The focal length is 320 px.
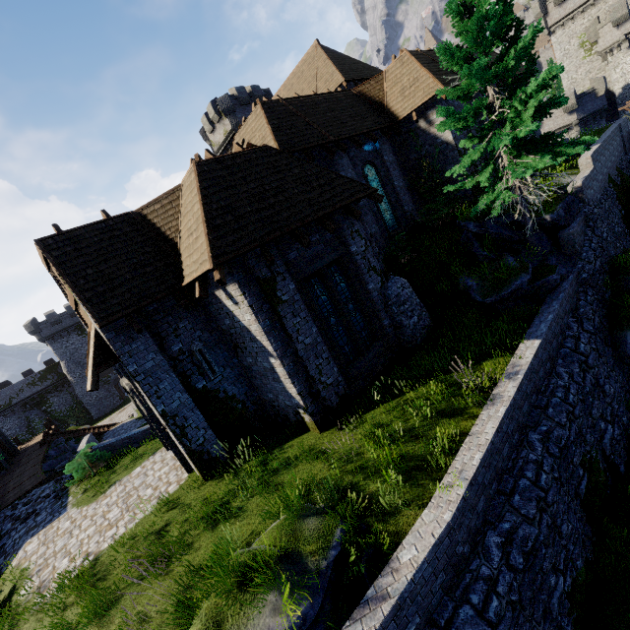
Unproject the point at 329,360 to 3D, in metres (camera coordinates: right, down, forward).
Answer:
(0.45, 1.45, 9.95)

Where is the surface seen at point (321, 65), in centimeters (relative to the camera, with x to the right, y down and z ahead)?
(55, -2164, 2731)

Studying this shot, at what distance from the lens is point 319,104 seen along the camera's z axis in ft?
54.6

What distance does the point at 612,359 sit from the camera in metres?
11.0

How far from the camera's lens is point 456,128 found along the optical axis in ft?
39.5

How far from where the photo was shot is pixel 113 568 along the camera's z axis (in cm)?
872

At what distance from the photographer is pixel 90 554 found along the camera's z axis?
9.71 meters

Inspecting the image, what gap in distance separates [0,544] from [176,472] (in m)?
9.98

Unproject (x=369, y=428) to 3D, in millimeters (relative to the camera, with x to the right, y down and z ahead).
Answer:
(1550, 3226, 8938)

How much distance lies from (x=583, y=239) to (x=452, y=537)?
13.1 metres

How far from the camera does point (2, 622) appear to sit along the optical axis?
31.0 ft

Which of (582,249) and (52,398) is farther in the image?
(52,398)

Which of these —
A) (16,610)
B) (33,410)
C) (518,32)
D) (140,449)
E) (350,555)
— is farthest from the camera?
(33,410)

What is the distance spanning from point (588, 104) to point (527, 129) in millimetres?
43060

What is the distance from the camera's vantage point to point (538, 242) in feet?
40.6

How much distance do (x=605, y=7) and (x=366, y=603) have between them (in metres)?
62.4

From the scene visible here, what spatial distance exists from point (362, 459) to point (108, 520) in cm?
962

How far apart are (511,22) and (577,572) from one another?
15456 millimetres

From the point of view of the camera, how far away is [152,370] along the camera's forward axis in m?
9.65

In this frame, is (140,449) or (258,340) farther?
(140,449)

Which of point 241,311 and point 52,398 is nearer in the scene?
point 241,311

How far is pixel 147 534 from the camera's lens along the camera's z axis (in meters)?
9.31

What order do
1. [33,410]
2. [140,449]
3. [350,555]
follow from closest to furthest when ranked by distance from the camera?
1. [350,555]
2. [140,449]
3. [33,410]
